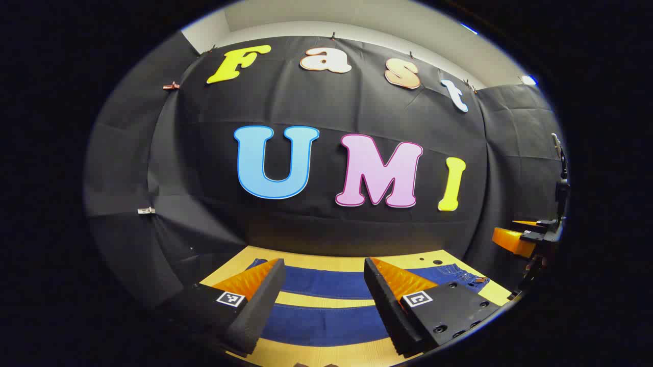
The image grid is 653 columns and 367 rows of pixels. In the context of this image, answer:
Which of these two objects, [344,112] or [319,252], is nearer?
[344,112]

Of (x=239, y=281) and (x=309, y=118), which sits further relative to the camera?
(x=309, y=118)

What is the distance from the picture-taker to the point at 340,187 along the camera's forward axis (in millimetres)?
595

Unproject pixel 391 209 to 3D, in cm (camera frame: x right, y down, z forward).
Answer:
(27.9, 11.1, 64.5)

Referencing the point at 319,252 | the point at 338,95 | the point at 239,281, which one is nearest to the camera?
the point at 239,281

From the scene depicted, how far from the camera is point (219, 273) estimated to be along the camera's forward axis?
18.83 inches

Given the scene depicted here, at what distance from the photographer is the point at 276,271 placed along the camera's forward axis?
0.12 meters

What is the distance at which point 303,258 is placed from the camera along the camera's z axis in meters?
0.74

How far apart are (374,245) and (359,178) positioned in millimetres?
385

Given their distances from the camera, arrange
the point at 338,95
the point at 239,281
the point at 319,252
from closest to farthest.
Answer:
the point at 239,281
the point at 338,95
the point at 319,252

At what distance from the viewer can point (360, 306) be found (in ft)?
1.39

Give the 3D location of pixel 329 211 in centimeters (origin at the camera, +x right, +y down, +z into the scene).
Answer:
(1.4, 11.1, 62.7)

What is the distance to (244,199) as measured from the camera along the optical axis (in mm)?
595

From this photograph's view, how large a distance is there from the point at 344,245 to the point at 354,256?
0.13m

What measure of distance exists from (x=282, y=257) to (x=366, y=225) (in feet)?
1.47

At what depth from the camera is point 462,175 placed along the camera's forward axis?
0.63 m

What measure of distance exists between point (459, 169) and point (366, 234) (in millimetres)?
607

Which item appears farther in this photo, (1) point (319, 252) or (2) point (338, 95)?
(1) point (319, 252)

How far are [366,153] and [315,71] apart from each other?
0.43 meters

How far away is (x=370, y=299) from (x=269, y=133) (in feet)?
2.57

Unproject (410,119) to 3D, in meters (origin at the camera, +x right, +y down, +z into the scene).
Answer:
(0.340, -0.306, 0.540)

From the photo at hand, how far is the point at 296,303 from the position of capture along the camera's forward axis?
41.8 centimetres

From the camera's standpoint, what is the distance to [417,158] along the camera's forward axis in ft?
1.91
